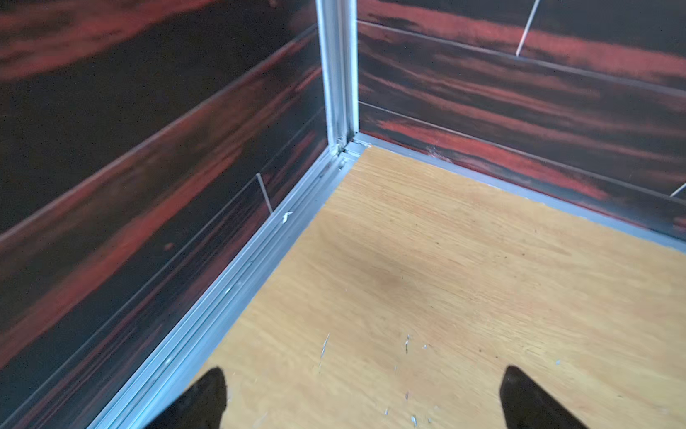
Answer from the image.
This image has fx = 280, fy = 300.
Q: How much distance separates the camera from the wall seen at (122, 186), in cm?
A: ~24.1 cm
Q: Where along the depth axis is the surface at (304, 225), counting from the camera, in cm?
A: ~39.8 cm
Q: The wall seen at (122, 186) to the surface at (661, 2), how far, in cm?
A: ~48.5 cm
